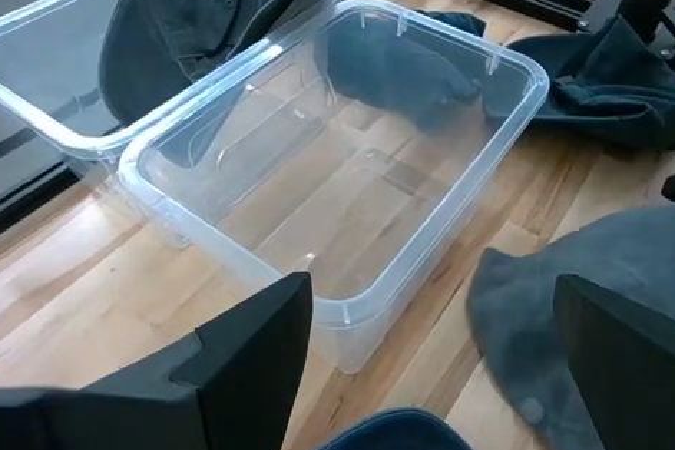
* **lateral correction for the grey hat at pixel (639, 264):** right
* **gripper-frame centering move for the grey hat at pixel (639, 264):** right: 6.8 inches and down: 3.9 inches
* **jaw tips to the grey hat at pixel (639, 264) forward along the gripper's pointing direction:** 8.8 inches
